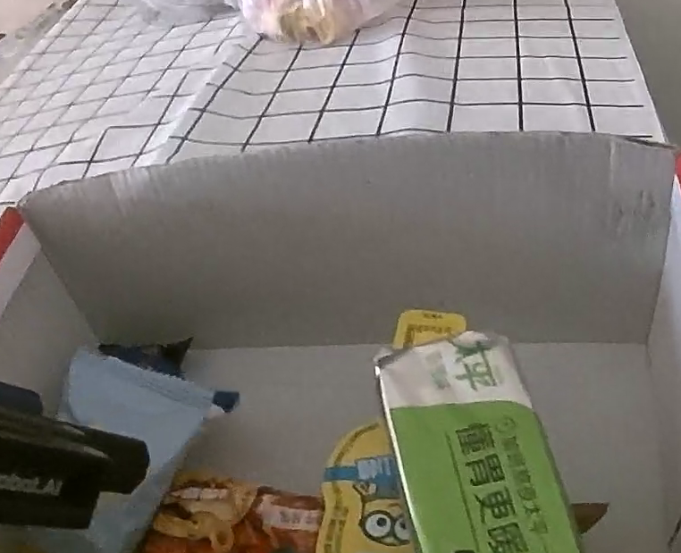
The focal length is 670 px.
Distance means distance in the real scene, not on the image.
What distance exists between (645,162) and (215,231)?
0.169 m

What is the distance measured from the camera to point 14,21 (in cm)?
110.7

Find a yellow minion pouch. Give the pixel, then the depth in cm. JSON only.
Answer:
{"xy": [367, 517], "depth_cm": 19.8}

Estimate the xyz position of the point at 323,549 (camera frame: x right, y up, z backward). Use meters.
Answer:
(-0.006, -0.084, -0.193)

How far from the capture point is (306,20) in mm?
552

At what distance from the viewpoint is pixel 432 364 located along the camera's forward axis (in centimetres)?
21.1

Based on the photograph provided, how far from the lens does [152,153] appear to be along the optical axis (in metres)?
0.471

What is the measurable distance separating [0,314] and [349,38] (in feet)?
1.328

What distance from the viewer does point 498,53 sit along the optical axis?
0.496 meters

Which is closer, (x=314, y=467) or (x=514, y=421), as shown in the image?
(x=514, y=421)

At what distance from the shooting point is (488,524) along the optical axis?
0.550ft

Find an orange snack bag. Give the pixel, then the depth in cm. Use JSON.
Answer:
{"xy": [211, 526], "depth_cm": 21.9}

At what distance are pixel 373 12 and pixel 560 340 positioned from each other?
14.13 inches

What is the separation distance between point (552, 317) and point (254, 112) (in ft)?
1.003

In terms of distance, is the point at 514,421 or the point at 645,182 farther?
the point at 645,182

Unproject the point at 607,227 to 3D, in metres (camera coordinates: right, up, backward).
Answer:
(0.099, 0.021, -0.237)

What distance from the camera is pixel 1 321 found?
25.5 cm

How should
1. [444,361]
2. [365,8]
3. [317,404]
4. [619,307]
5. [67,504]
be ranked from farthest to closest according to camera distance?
[365,8] > [317,404] > [619,307] > [444,361] > [67,504]

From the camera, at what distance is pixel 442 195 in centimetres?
24.4
